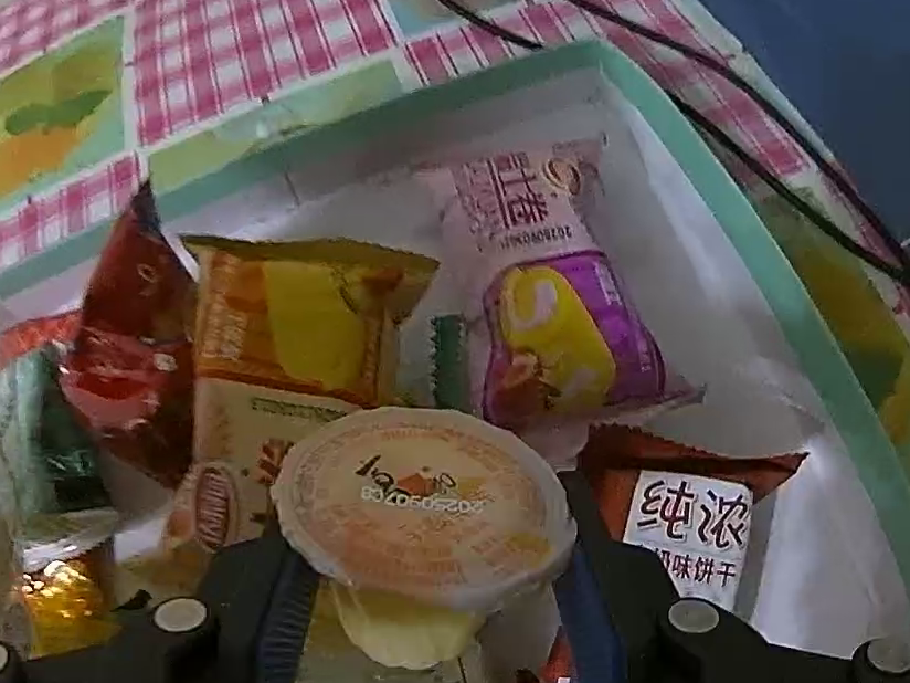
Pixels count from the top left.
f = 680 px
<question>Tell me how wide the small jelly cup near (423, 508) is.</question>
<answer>The true width of the small jelly cup near (423, 508) is 4.8cm.</answer>
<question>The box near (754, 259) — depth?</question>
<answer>The distance from the camera to the box near (754, 259) is 18.5cm.</answer>
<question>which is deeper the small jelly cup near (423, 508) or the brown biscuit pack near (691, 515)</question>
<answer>Of the small jelly cup near (423, 508) and the brown biscuit pack near (691, 515), the camera is farther from the brown biscuit pack.</answer>
